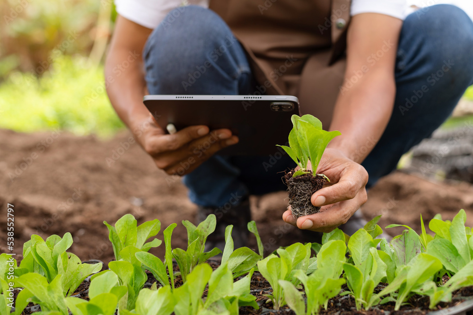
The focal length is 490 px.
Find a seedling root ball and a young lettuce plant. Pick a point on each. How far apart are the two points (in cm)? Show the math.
Seedling root ball: at (303, 192), depth ≈ 66.0 cm
Young lettuce plant: at (303, 154), depth ≈ 65.4 cm
Offset in the image plane ≈ 5.1 cm
Depth offset = 66.0 - 65.4 = 0.6 cm
Distance = sqrt(offset in the image plane^2 + depth offset^2) = sqrt(5.1^2 + 0.6^2) = 5.1 cm
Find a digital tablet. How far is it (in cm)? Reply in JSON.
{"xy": [232, 116], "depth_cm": 83.5}
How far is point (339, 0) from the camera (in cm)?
99.9
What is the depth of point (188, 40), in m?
0.98
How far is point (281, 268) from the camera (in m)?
0.61
